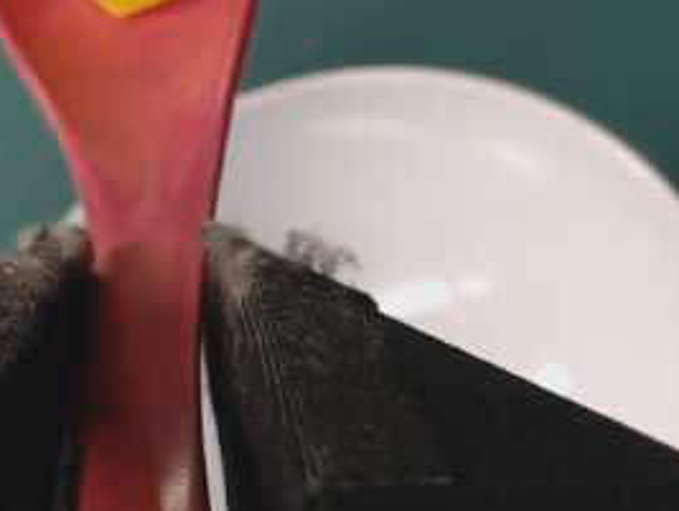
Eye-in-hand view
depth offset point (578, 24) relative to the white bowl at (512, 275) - 0.058 m
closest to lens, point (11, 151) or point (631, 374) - point (631, 374)
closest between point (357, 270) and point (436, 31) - point (357, 270)
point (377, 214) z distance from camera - 0.358 m
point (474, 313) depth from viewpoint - 0.355 m
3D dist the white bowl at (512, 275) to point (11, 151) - 0.156 m
